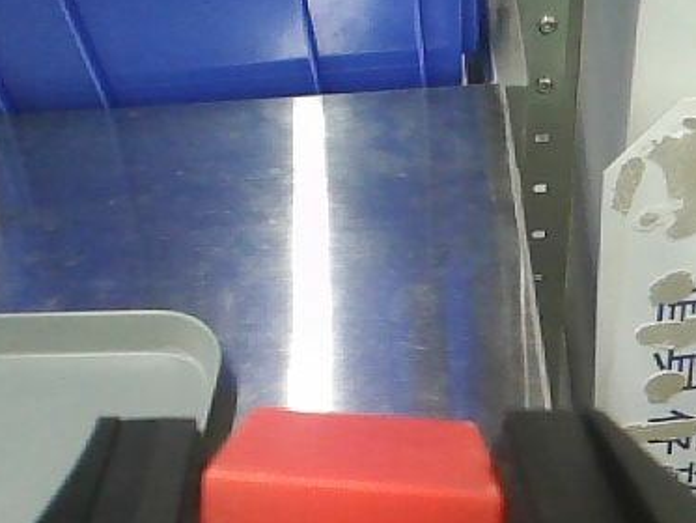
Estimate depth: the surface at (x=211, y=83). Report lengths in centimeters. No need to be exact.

Roughly 55 centimeters

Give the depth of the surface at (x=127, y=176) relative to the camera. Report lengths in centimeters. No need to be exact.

Roughly 51 centimeters

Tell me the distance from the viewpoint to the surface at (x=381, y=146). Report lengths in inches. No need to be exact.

Roughly 20 inches

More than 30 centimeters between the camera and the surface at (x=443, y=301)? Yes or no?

Yes

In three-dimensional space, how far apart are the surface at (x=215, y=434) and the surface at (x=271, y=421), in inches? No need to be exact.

Roughly 10 inches

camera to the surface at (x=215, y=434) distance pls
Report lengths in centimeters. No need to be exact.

Roughly 36 centimeters

